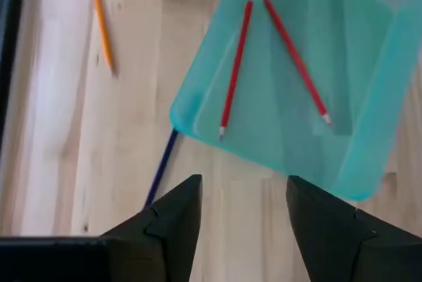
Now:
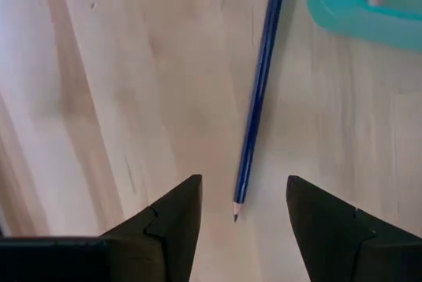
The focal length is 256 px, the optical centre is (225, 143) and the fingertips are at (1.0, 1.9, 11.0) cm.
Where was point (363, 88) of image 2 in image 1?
[216, 174]
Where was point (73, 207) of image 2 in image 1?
[43, 216]
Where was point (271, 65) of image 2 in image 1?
[172, 154]
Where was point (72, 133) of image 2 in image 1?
[61, 172]
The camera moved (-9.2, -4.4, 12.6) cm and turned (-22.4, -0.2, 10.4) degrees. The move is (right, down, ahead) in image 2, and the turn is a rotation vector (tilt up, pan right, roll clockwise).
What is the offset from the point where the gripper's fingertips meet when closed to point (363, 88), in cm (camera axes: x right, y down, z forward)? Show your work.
In image 1: (216, 174)
Lens distortion: small
With the camera's turn undone = (216, 174) rotated by (22.4, 0.2, -10.4) degrees = (213, 74)
Shift in x = 213 − 363 = -150 px
Pixels from centre = 213 − 225 = -12 px
Depth = (focal length × move right − pixels from centre × move ahead) / shift = (256 × (-9.2) − (-12) × 12.6) / (-150) = (-2355.2 − (-151.2)) / (-150) = -2204 / (-150) = 14.7 cm
Right of the camera = (x − centre x) × depth / focal length = (363 − 225) × 14.7 / 256 = 7.9 cm
Down from the camera = (y − centre y) × depth / focal length = (88 − 143) × 14.7 / 256 = -3.2 cm
From the fingertips = (right, down, depth) − fingertips = (7.9, -3.2, 14.7) − (1.0, 1.9, 11.0) = (6.9, -5.1, 3.7) cm
Is that point where the fingertips would close? no
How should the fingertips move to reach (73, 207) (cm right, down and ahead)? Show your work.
In image 1: (43, 216)
Lens distortion: small
With the camera's turn undone = (43, 216) rotated by (22.4, 0.2, -10.4) degrees = (61, 144)
Shift in y = 144 − 207 = -63 px
Pixels from centre = 144 − 143 = 1 px
Depth = (focal length × move down − pixels from centre × move ahead) / shift = (256 × (-4.4) − 1 × 12.6) / (-63) = (-1126.4 − 12.6) / (-63) = -1139 / (-63) = 18.1 cm
Right of the camera ≈ -10.9 cm
Down from the camera ≈ 4.6 cm
From the fingertips = (right, down, depth) − fingertips = (-10.9, 4.6, 18.1) − (1.0, 1.9, 11.0) = (-11.9, 2.7, 7.1) cm
Is that point where the fingertips would close? no
